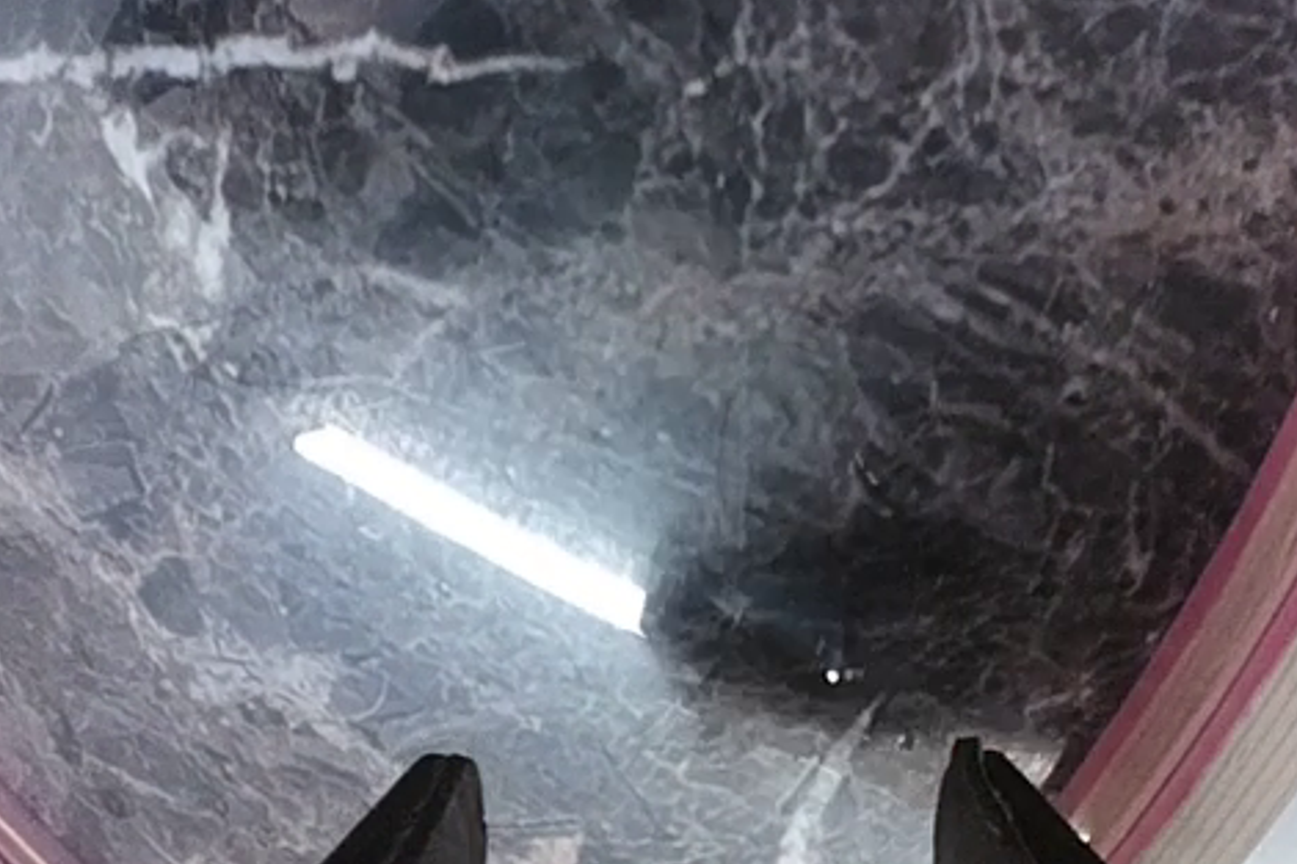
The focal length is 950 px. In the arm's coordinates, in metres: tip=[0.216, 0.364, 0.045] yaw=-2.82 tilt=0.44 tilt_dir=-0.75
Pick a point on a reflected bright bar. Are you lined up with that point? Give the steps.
Reflected bright bar: at (470, 528)
Spot straight below the gripper: (761, 684)
Gap right in the picture ≈ -0.043 m
Gap up in the picture ≈ 0.020 m
Picture right, in the arm's axes = (cos(yaw), sin(yaw)) = (cos(-2.82), sin(-2.82)) = (-0.949, -0.316)
Picture up, in the arm's axes = (-sin(yaw), cos(yaw)) = (0.316, -0.949)
Move = gap right · picture right + gap up · picture up = -0.043 · (-0.949, -0.316) + 0.020 · (0.316, -0.949) = (0.047, -0.005) m
Target = tip + move = (0.216, 0.364) + (0.047, -0.005) = (0.263, 0.359) m
Distance to move = √(0.047² + (-0.005)²) = 0.047 m
Lined up (within 0.02 m)? 0.047 ≥ 0.02, so no
